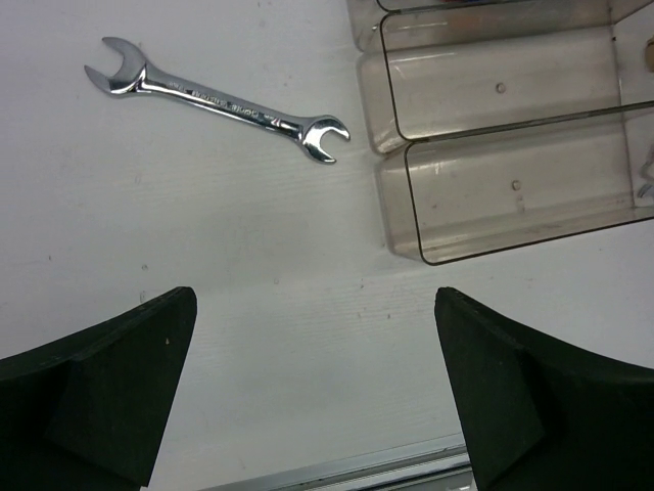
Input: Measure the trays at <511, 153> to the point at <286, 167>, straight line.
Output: A straight line from the trays at <511, 153> to the point at <286, 167> would be 17.9 cm long.
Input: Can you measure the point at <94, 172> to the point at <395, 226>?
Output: The distance of the point at <94, 172> from the point at <395, 226> is about 21.7 cm.
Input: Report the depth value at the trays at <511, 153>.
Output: Measured from the camera, the trays at <511, 153> is 31.7 cm away.
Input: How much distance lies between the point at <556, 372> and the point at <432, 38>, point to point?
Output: From the point at <556, 372> to the point at <432, 38> it is 29.7 cm.
